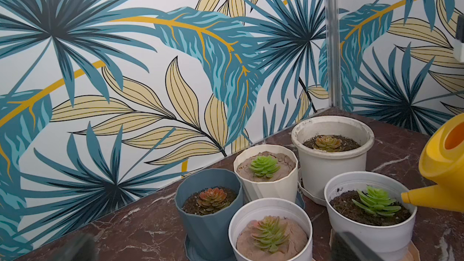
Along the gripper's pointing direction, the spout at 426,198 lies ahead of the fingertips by 19.2 cm.
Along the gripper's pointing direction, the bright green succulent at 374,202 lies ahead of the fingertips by 22.6 cm.
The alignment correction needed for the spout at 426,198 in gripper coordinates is 30.3 cm right and 18.4 cm down.
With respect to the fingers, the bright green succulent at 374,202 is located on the right.
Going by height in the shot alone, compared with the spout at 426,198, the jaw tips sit lower.
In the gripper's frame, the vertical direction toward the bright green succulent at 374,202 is down.
